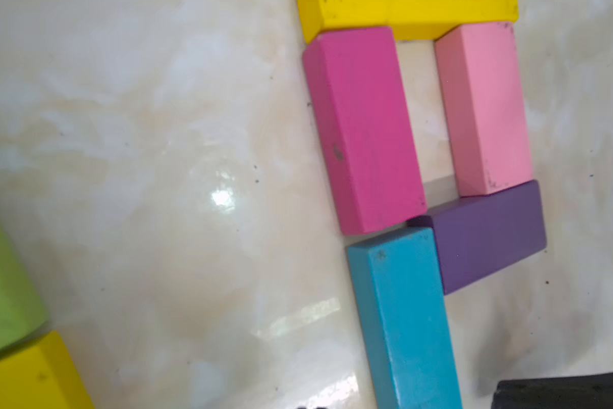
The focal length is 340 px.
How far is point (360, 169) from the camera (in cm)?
10.9
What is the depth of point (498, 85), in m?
0.13
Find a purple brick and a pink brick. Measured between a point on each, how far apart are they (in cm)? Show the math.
Purple brick: at (488, 231), depth ≈ 13.2 cm
Pink brick: at (349, 58), depth ≈ 10.6 cm
Offset across the image ≈ 7.5 cm
Depth offset = 13.2 - 10.6 = 2.6 cm
Distance = √(offset across the image² + depth offset²) = √(7.5² + 2.6²) = 7.9 cm
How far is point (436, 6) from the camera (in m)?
0.12
